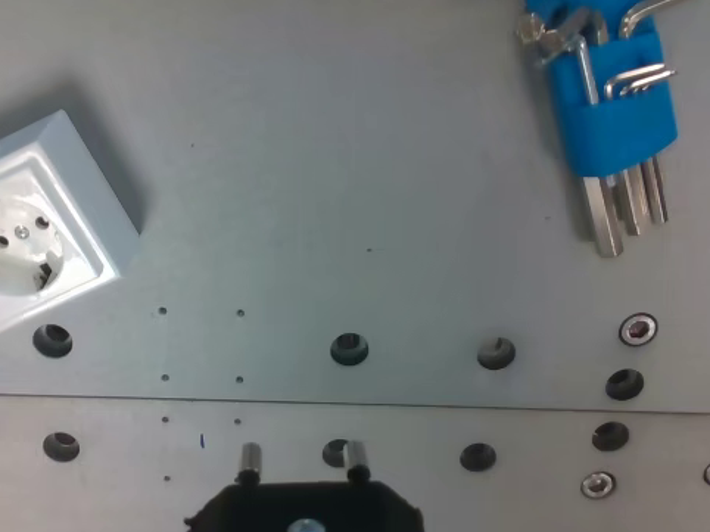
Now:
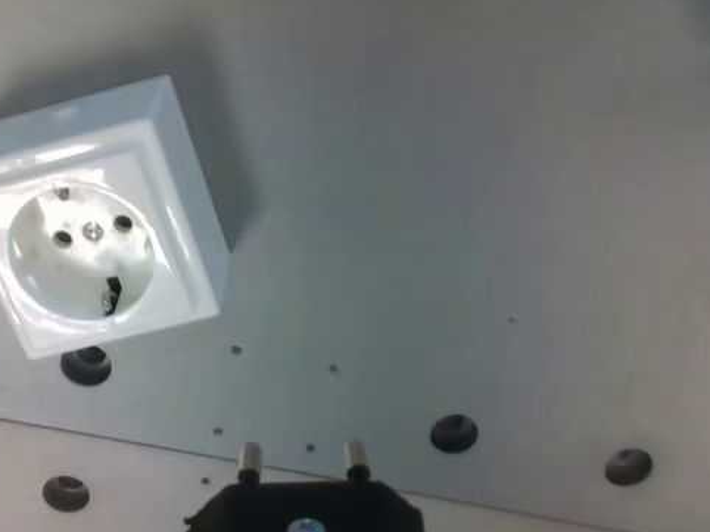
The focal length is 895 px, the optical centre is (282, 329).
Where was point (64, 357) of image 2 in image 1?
[34, 337]
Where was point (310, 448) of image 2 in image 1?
[239, 379]
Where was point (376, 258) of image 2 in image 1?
[250, 219]
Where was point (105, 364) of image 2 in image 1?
[69, 340]
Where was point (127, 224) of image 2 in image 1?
[45, 223]
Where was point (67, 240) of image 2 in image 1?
[5, 242]
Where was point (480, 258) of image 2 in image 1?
[330, 206]
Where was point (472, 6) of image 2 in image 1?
[270, 18]
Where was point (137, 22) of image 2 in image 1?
[31, 76]
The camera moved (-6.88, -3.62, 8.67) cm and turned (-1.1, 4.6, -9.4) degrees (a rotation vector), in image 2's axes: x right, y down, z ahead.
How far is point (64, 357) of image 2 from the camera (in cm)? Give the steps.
Match in image 1: (34, 337)
Lens distortion: small
Without the rotation = (34, 337) rotated by (1.1, -4.6, 9.4) degrees = (-42, 272)
Shift in x = -42 - 64 = -106 px
Pixels from centre = -42 - 282 = -324 px
Depth = (focal length · move right - pixels from centre · move ahead) / shift = (895 · (-6.88) - (-324) · 8.67) / (-106) = (-6157.6 - (-2809.08)) / (-106) = -3348.52 / (-106) = 31.6 cm
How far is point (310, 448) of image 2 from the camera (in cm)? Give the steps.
Match in image 1: (239, 379)
Lens distortion: small
Without the rotation = (239, 379) rotated by (1.1, -4.6, 9.4) degrees = (161, 349)
Shift in x = 161 - 310 = -149 px
Pixels from centre = 161 - 282 = -121 px
Depth = (focal length · move right - pixels from centre · move ahead) / shift = (895 · (-6.88) - (-121) · 8.67) / (-149) = (-6157.6 - (-1049.07)) / (-149) = -5108.53 / (-149) = 34.3 cm
